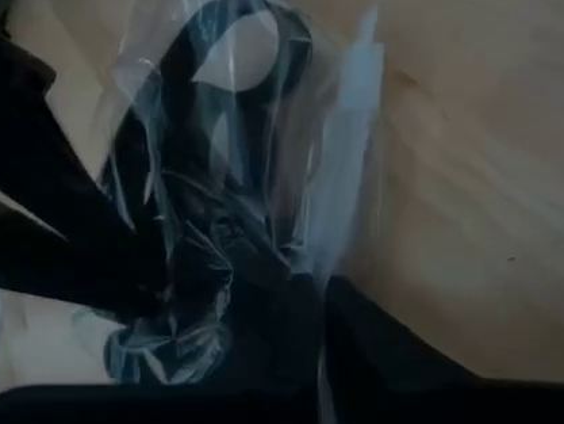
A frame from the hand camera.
(1) distance camera the spot at pixel x=158, y=279
Solution: 13.3 cm
(2) What's the distance to the spot at pixel x=175, y=77 from the camera position?
Solution: 16.3 cm
(3) Please compute the straight-line distance between the spot at pixel x=153, y=39 and the spot at pixel x=177, y=312.
Solution: 12.7 cm
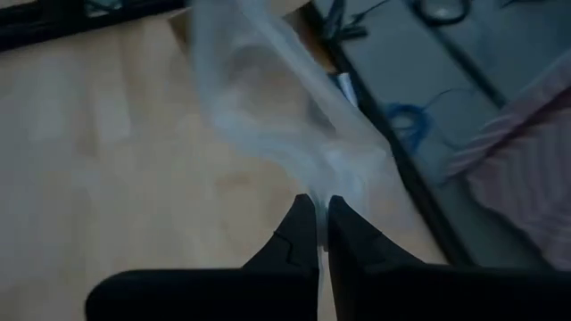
(4) distance camera the spot at pixel x=379, y=80
Solution: 132.0 cm
(5) What's the distance to the spot at pixel x=168, y=144 from the camera position?
Solution: 37.4 cm
(6) Please compute the straight-line distance between the spot at pixel x=27, y=172 and the spot at pixel x=182, y=163.
Solution: 19.3 cm
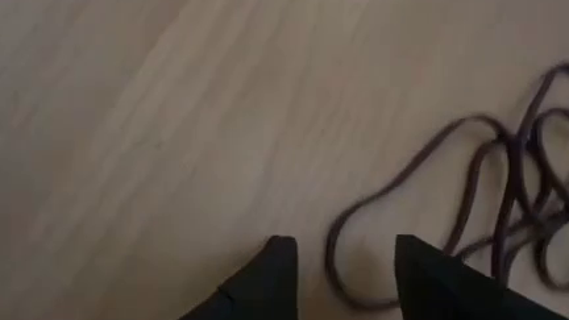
(7) distance camera the spot at pixel x=52, y=282
Solution: 8.8 cm
(8) What's the distance to the spot at pixel x=275, y=310 from the camera position?
Solution: 7.5 cm
(9) Please compute the straight-line distance between the spot at pixel x=52, y=282 and the spot at pixel x=278, y=250.
Solution: 4.7 cm
